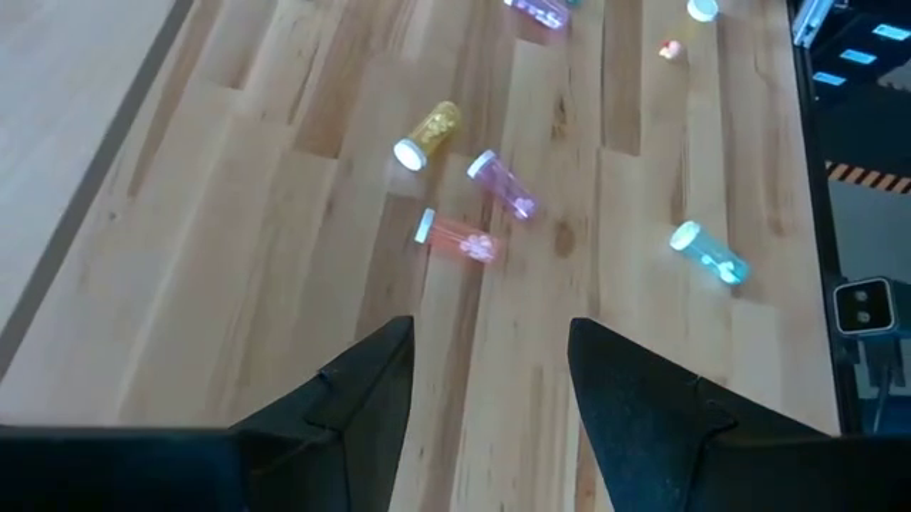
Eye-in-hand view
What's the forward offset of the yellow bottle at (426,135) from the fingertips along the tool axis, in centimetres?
Counting only the direction the gripper points, the yellow bottle at (426,135) is ahead of the jaw tips by 30.3 centimetres.
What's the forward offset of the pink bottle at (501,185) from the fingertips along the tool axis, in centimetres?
Counting only the direction the gripper points, the pink bottle at (501,185) is ahead of the jaw tips by 29.0 centimetres.
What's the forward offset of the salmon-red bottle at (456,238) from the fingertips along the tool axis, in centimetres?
Counting only the direction the gripper points, the salmon-red bottle at (456,238) is ahead of the jaw tips by 25.7 centimetres.
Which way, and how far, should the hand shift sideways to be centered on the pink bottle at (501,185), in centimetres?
Measured left/right from the fingertips, the pink bottle at (501,185) sits 2.5 centimetres right.
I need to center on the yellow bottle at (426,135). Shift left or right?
The yellow bottle at (426,135) is positioned to the gripper's left.
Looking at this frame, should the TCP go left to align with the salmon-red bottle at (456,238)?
yes
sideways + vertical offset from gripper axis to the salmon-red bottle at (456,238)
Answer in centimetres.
The sideways and vertical offset from the gripper's axis to the salmon-red bottle at (456,238) is 1.3 centimetres left and 5.4 centimetres down.
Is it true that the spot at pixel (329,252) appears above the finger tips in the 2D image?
Yes.
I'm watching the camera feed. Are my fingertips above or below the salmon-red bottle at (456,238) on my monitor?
In the frame, the fingertips are below the salmon-red bottle at (456,238).
